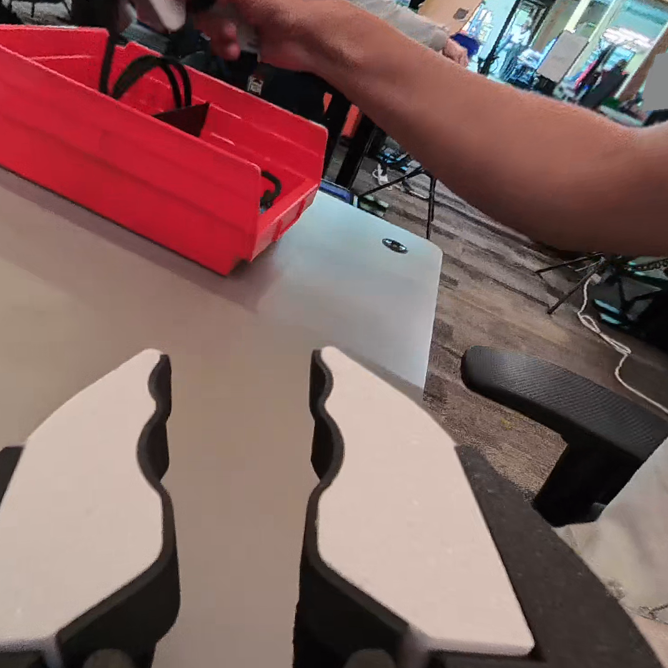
What's the depth of the red bin @ (114,162) in this frame?
Roughly 0.412 m.

Determine the additional camera distance of the point at (575,94) over the point at (649,328).
Roughly 1.962 m.

Please estimate how far the red bin @ (114,162) lies from the point at (649,328).
Roughly 3.093 m.

Is the point at (438,393) or the point at (220,119) the nearer one?
The point at (220,119).

Tell me the distance from the viewpoint to the point at (655,559).
Roughly 0.297 m.

How far off is the point at (457,545) from whoever took this picture?
Roughly 0.075 m.

I need the actual distance from the point at (457,545) to the point at (438,393), not the on-screen one.
Roughly 1.744 m.

